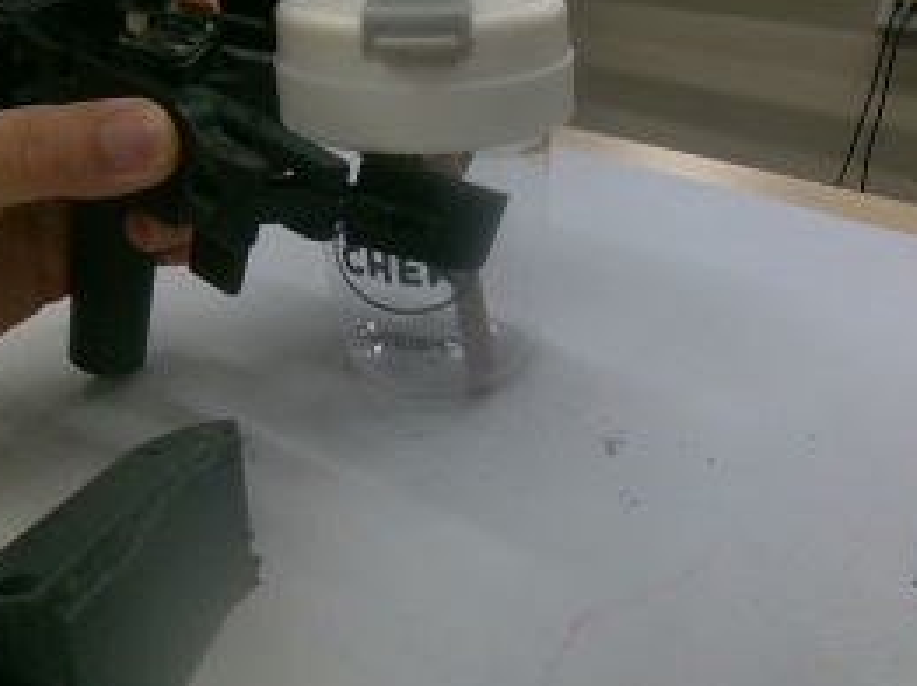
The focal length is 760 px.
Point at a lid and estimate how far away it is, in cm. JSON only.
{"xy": [425, 68], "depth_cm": 17.7}
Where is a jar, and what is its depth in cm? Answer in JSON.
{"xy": [435, 323], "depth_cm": 22.5}
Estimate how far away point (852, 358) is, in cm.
27.1
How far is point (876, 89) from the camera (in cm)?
128.2
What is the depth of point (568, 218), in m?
0.370
